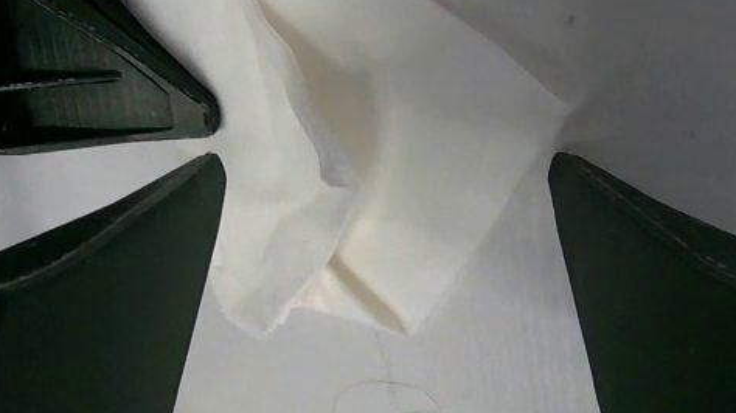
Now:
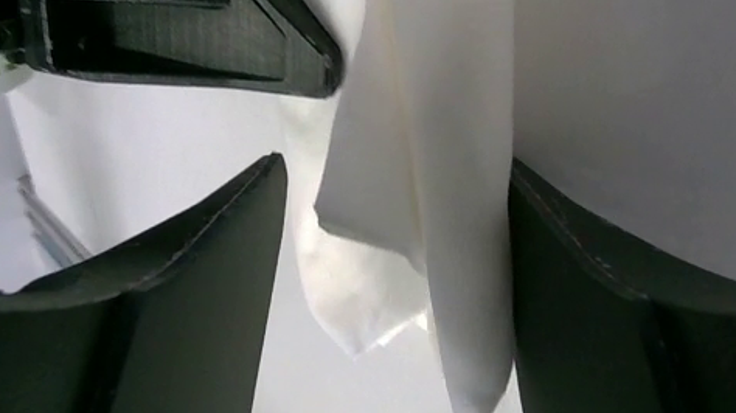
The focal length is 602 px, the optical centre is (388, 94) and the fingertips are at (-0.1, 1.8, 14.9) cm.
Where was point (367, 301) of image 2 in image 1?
[267, 290]
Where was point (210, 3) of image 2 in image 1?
[105, 78]
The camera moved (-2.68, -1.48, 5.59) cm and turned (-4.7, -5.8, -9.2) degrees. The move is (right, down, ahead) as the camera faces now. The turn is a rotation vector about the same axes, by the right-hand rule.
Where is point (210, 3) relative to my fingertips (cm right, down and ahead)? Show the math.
Same point in image 1: (105, 78)
Lens distortion: small, but there's too little parallax to triangulate reliably
Estimated depth ~ 16.4 cm
Right of the camera = (x - centre x) * depth / focal length = (210 - 388) * 16.4 / 602 = -4.8 cm
Down from the camera = (y - centre y) * depth / focal length = (3 - 94) * 16.4 / 602 = -2.5 cm
Offset = (right, down, depth) - fingertips = (-4.8, -2.5, 16.4) - (-0.1, 1.8, 14.9) = (-4.7, -4.3, 1.5) cm
Between the fingers? no
